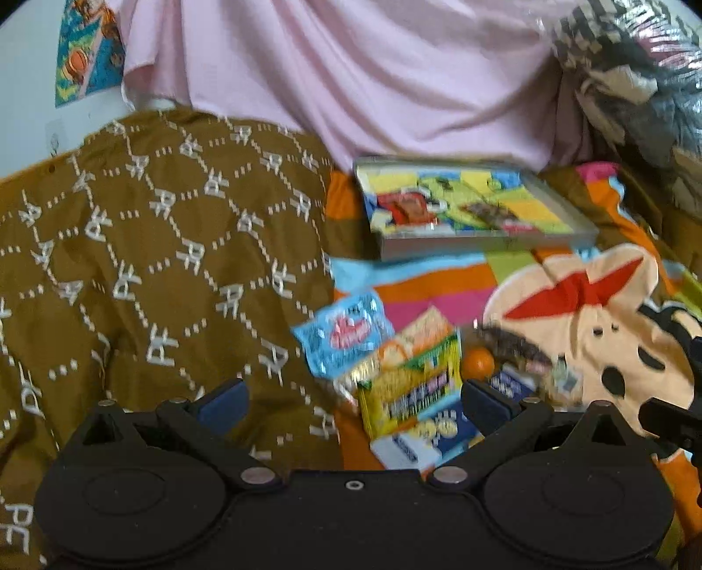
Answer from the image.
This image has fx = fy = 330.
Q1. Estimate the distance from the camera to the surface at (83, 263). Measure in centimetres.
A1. 21.0

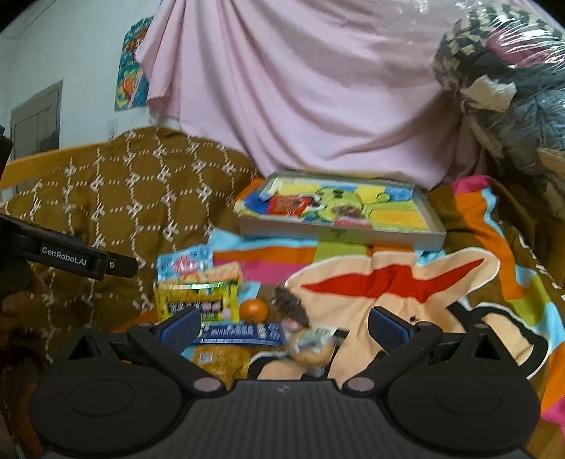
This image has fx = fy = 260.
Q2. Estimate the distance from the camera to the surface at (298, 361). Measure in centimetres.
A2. 25.2

